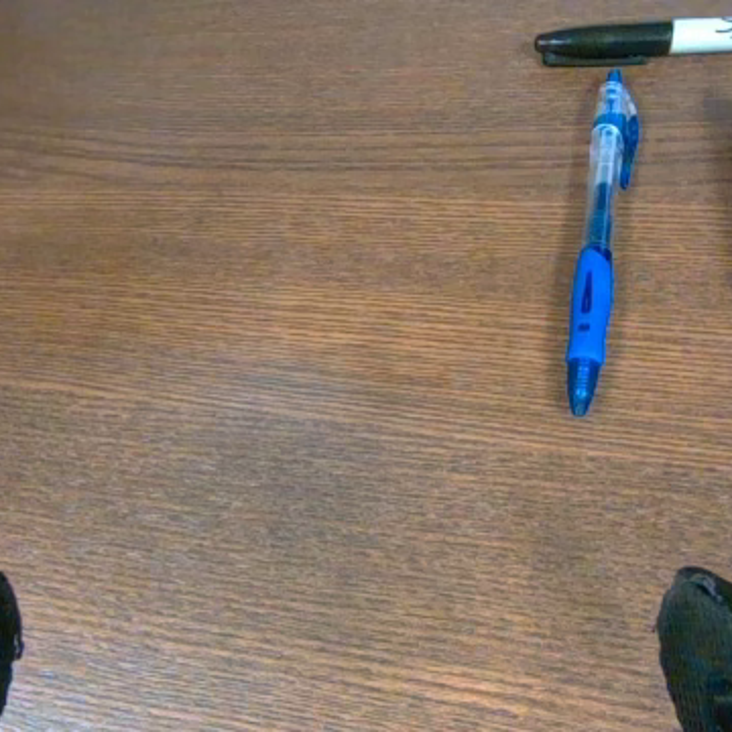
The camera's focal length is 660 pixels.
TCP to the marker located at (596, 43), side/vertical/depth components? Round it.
right 10 centimeters, up 7 centimeters and forward 22 centimeters
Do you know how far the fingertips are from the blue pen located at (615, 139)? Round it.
20 centimeters
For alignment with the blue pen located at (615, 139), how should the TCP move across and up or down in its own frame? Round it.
right 9 centimeters and up 4 centimeters
